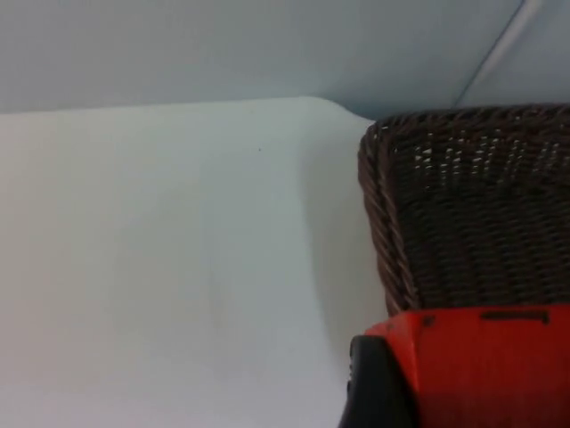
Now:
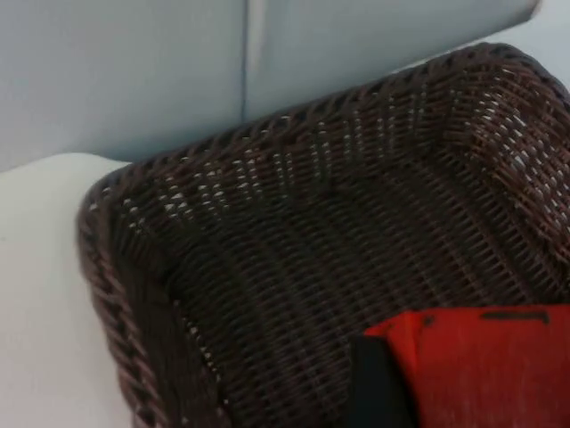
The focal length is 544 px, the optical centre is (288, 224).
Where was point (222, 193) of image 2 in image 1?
[459, 160]
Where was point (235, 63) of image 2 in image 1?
[476, 61]
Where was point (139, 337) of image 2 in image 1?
[402, 246]
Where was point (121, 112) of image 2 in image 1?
[373, 77]
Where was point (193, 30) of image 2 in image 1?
[468, 23]
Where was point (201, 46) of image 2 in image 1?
[464, 38]
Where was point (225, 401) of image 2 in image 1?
hidden
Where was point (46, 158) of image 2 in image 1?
[300, 98]
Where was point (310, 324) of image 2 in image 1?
[505, 290]
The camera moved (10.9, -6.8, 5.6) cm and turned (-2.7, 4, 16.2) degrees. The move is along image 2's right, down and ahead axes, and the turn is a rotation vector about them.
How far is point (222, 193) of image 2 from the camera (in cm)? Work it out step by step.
Same point in image 1: (459, 160)
Lens distortion: small
With the camera's turn undone = (459, 160) rotated by (2.7, -4, -16.2) degrees = (392, 96)
Disparity in x = 392 − 222 = 170 px
Pixels from centre = 392 − 288 = 104 px
Depth = (focal length × move right − pixels from centre × move ahead) / disparity = (544 × 10.9 − 104 × 5.6) / 170 = (5929.6 − 582.4) / 170 = 5347.2 / 170 = 31.5 cm
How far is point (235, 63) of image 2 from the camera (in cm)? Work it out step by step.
Same point in image 1: (476, 61)
Lens distortion: small
With the camera's turn undone = (476, 61) rotated by (2.7, -4, -16.2) degrees = (382, -5)
Disparity in x = 382 − 235 = 147 px
Pixels from centre = 382 − 288 = 94 px
Depth = (focal length × move right − pixels from centre × move ahead) / disparity = (544 × 10.9 − 94 × 5.6) / 147 = (5929.6 − 526.4) / 147 = 5403.2 / 147 = 36.8 cm
